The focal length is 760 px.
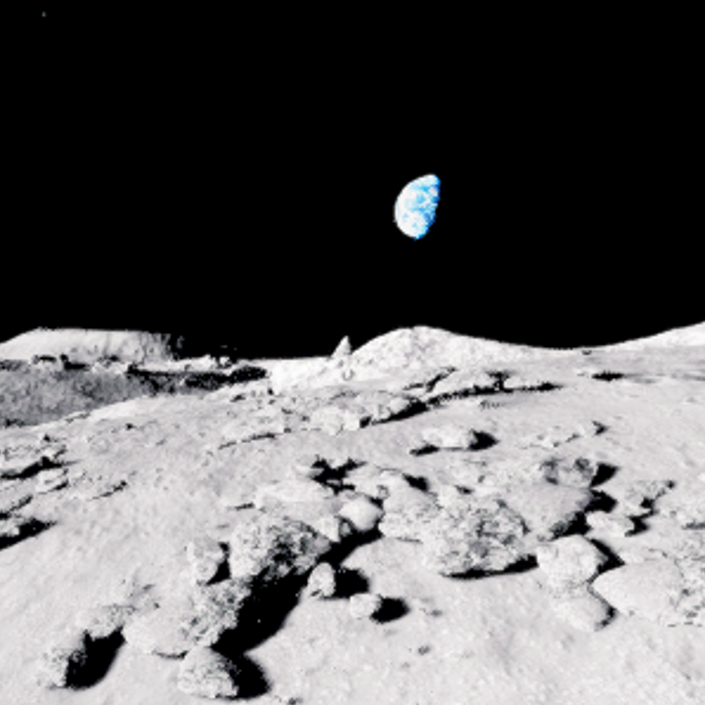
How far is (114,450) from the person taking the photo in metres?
23.0

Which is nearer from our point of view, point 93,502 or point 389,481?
point 389,481

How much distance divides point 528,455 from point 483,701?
6.31m

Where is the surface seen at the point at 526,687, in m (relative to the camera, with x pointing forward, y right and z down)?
(9.21, 1.91, 3.82)

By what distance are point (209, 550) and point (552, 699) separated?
5.80 metres

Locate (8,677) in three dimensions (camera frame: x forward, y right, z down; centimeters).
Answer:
(1068, -501, 470)

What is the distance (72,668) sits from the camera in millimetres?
10354

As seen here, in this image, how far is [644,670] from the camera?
921 centimetres

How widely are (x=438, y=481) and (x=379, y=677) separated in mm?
5213

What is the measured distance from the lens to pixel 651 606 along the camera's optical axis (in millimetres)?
9933

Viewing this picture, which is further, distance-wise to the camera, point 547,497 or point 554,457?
point 554,457

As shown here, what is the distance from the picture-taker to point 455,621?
10.5m

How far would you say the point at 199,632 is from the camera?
10640 millimetres

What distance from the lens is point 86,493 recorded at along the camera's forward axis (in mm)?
17372

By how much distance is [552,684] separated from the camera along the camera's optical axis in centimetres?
918

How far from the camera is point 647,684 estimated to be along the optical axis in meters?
9.01

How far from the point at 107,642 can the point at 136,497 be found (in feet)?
19.1

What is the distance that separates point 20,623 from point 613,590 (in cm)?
907

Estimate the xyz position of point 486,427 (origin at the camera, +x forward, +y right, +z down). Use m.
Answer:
(16.68, 2.73, 1.58)

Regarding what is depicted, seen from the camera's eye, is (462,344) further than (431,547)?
Yes

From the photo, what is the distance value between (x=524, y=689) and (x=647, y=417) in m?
7.63

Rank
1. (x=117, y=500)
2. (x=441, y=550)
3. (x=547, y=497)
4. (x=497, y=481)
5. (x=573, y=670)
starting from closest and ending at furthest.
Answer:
1. (x=573, y=670)
2. (x=441, y=550)
3. (x=547, y=497)
4. (x=497, y=481)
5. (x=117, y=500)

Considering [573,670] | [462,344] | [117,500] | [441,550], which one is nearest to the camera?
[573,670]
